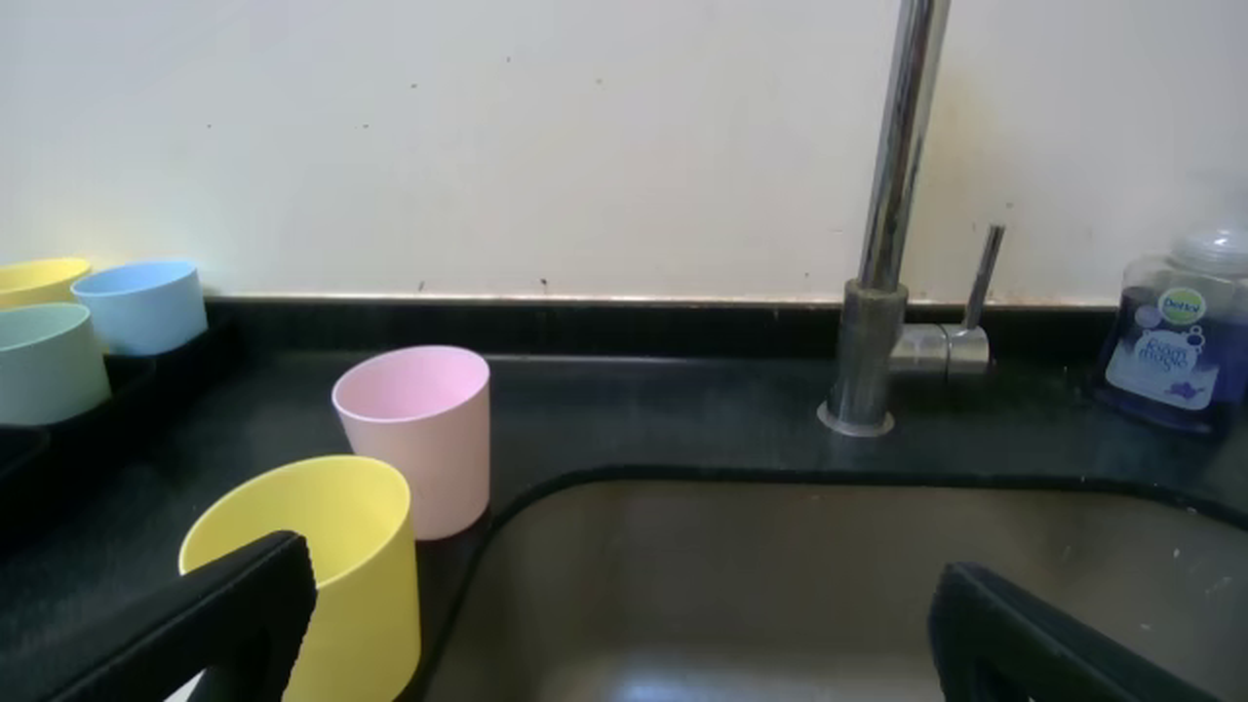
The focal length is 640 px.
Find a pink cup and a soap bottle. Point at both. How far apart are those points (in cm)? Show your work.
Pink cup: pixel (414, 392), depth: about 35.6 cm
Soap bottle: pixel (1172, 371), depth: about 39.4 cm
Gap across the image: about 45.8 cm
Depth gap = 39.4 - 35.6 = 3.8 cm
Straight-line distance = sqrt(gap across the image^2 + depth gap^2) = sqrt(45.8^2 + 3.8^2) = 46.0 cm
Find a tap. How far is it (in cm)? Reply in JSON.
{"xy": [886, 348], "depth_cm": 38.4}
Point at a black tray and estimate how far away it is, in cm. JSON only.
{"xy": [59, 457], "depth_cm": 34.8}
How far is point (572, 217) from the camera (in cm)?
48.5
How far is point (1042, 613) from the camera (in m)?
0.077
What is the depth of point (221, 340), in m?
0.491
